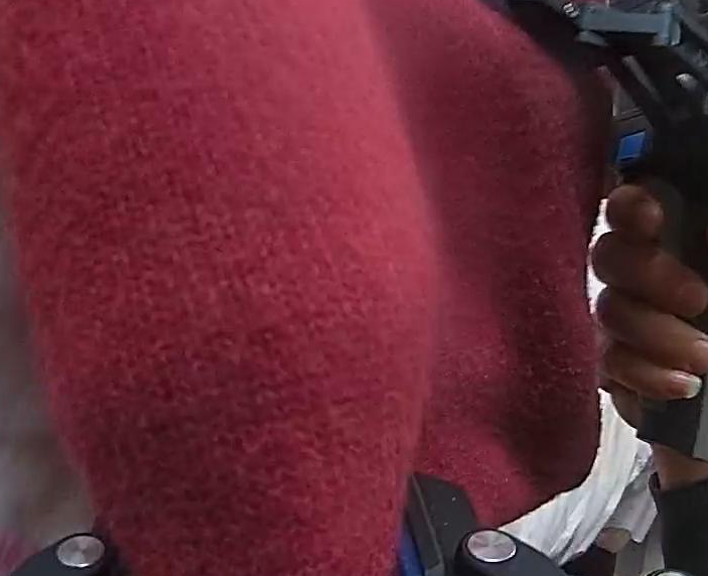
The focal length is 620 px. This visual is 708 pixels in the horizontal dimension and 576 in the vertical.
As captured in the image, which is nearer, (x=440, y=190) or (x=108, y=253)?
(x=108, y=253)

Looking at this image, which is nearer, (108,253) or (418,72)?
(108,253)

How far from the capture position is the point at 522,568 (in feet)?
0.24

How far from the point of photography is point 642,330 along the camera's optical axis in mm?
218

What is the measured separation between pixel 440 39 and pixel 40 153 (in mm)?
121

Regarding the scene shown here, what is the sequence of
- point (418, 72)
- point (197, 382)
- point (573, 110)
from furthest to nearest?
point (573, 110), point (418, 72), point (197, 382)

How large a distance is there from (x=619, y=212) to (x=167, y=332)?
0.637 feet

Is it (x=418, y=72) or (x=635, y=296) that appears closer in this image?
(x=418, y=72)

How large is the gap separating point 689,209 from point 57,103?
213 millimetres

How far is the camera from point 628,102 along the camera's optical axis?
0.675ft

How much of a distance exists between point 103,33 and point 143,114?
1.4 cm

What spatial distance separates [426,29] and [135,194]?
0.372 ft

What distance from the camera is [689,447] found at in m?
0.22

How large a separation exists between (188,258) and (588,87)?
6.66 inches

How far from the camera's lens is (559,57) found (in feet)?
0.61

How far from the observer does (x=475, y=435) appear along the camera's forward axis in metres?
0.18

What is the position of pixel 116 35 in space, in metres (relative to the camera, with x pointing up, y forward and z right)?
(0.035, 0.075, -0.032)

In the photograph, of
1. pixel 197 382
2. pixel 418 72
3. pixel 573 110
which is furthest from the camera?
pixel 573 110

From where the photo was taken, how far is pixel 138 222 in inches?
2.95

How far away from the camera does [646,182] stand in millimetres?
211

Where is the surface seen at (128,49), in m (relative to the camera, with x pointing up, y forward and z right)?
(0.032, 0.075, -0.030)

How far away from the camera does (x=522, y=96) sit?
0.577ft

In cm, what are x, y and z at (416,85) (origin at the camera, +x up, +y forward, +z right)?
(5.4, 15.8, 1.7)
